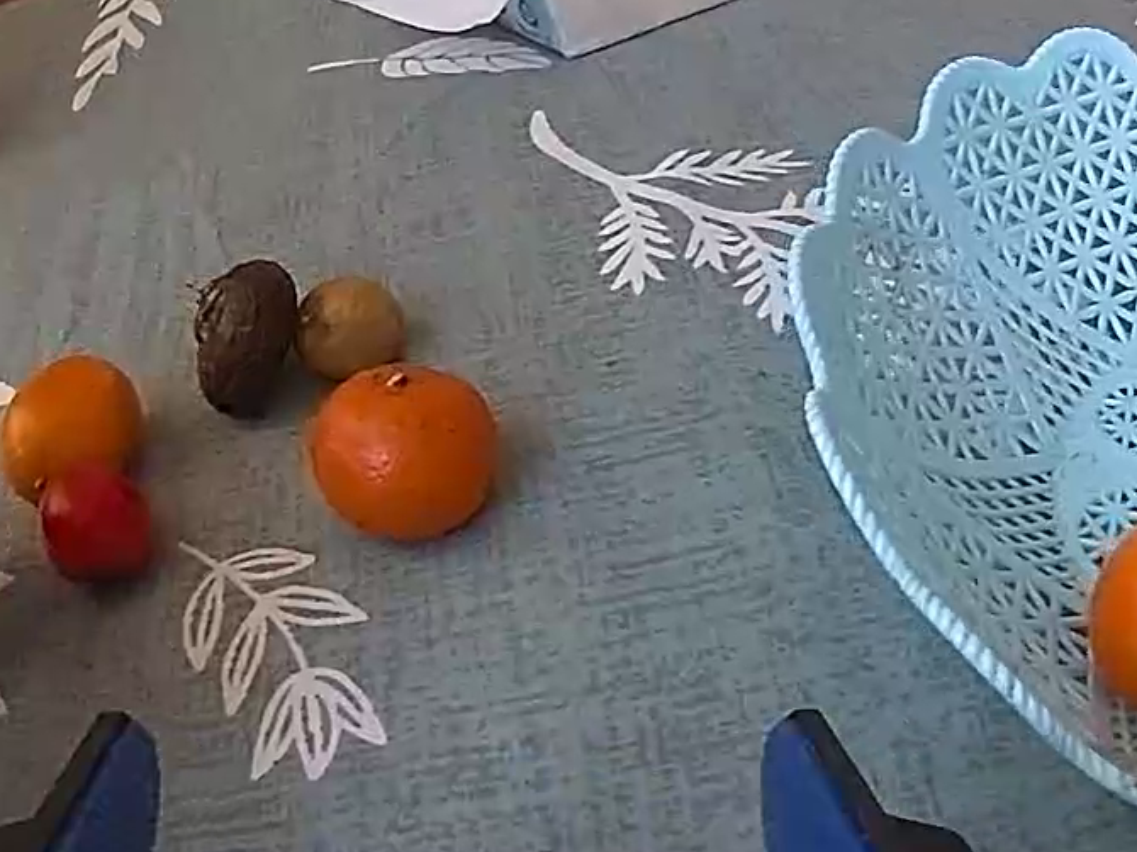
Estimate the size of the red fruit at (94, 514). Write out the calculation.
Physical span ≈ 2.7 cm
Edges: (86, 466), (106, 582)
Span in pixels = √((106 - 86)² + (582 - 466)²) = 118 px
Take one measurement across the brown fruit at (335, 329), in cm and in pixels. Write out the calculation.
Physical span ≈ 2.7 cm
Edges: (298, 343), (400, 305)
Span in pixels = √((400 - 298)² + (343 - 305)²) = 109 px
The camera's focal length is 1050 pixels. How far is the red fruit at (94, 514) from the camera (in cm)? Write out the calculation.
Distance from the camera = focal length × physical span / span in pixels = 1050 × 2.7 / 118 = 24.0 cm
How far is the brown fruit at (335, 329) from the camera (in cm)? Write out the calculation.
Distance from the camera = focal length × physical span / span in pixels = 1050 × 2.7 / 109 = 26.0 cm
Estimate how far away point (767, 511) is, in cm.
20.8
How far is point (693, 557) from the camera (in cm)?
20.6
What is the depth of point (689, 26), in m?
0.370
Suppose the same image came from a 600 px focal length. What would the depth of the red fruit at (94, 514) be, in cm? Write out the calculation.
Distance from the camera = focal length × physical span / span in pixels = 600 × 2.7 / 118 = 13.7 cm
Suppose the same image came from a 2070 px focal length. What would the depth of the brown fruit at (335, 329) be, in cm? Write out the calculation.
Distance from the camera = focal length × physical span / span in pixels = 2070 × 2.7 / 109 = 51.3 cm
